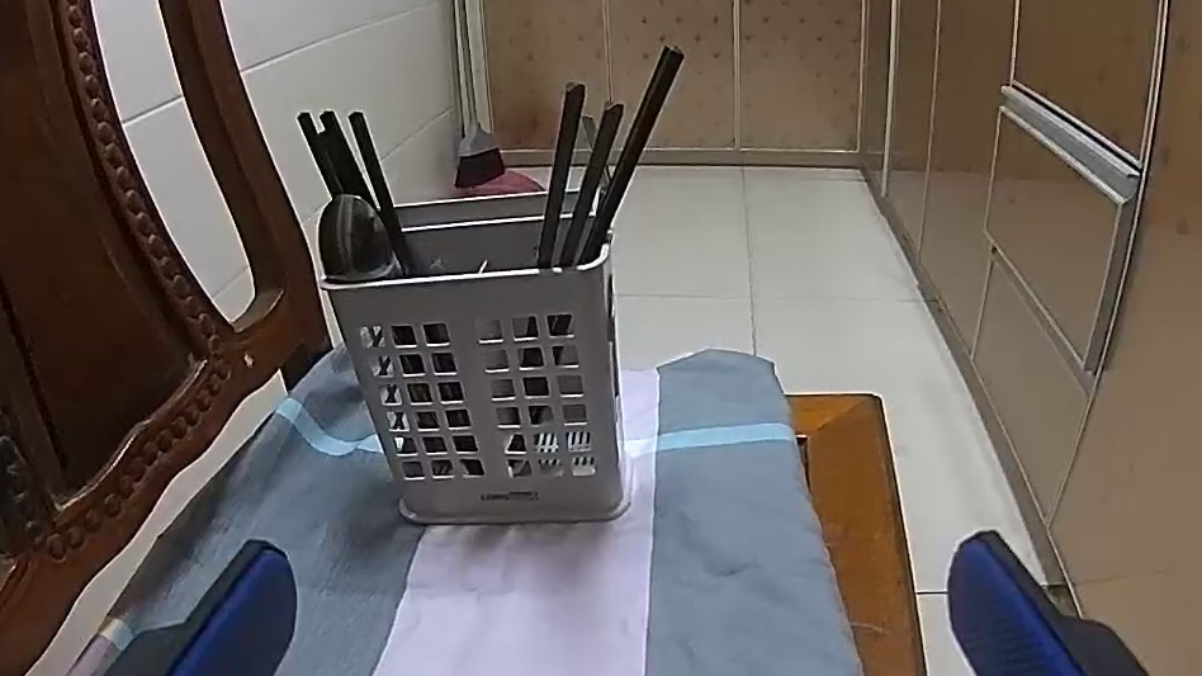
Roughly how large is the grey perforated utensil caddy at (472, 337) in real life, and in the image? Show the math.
Physical span: about 18.2 cm
Edge pixels: (462, 200), (486, 522)
Apparent span = sqrt((486 - 462)^2 + (522 - 200)^2) = 323 px
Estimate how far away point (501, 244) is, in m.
0.422
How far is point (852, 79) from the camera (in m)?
2.151
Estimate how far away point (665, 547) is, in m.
0.401
